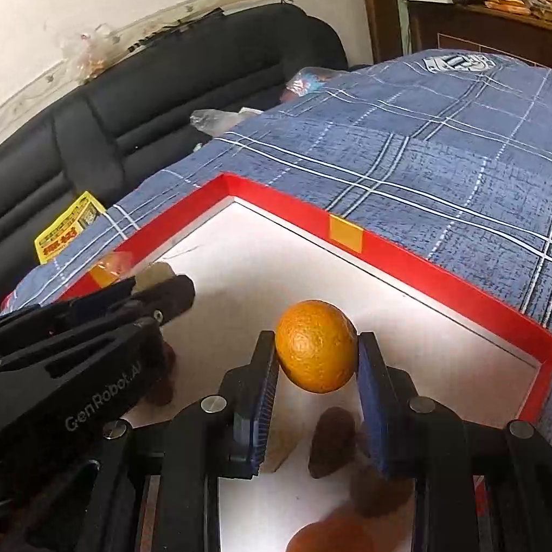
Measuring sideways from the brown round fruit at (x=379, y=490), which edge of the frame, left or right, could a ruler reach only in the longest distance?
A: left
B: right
A

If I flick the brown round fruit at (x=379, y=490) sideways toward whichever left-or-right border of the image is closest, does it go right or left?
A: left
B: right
B

